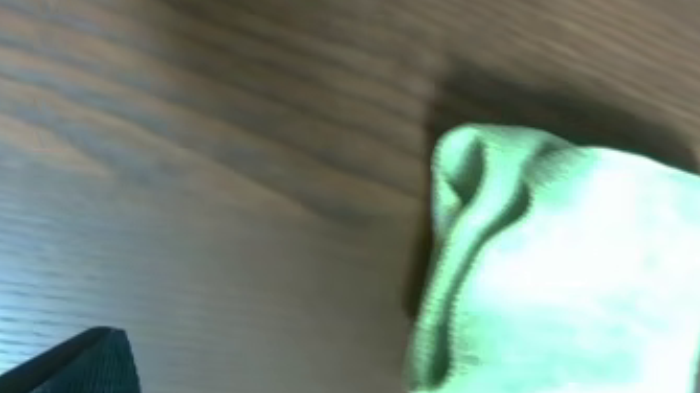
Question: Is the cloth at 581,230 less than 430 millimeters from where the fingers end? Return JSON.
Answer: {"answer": true}

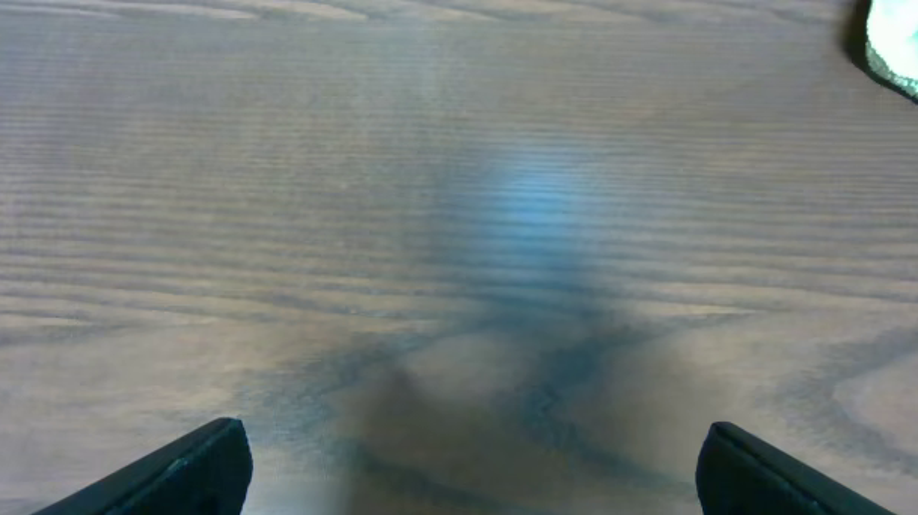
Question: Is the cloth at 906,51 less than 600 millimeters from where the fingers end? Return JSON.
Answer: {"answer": true}

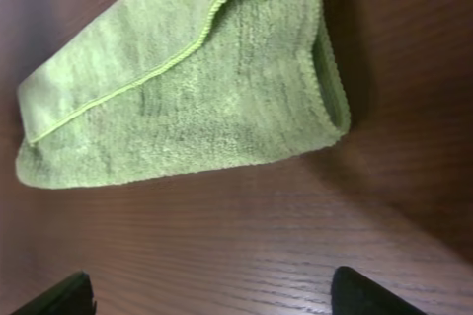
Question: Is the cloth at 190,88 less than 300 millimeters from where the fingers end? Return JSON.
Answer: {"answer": true}

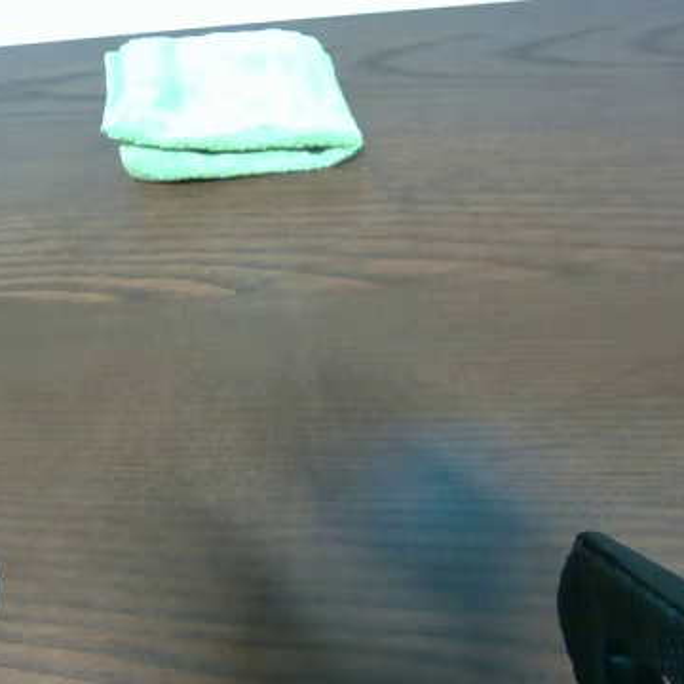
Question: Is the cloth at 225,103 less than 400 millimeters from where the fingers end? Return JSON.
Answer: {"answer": true}

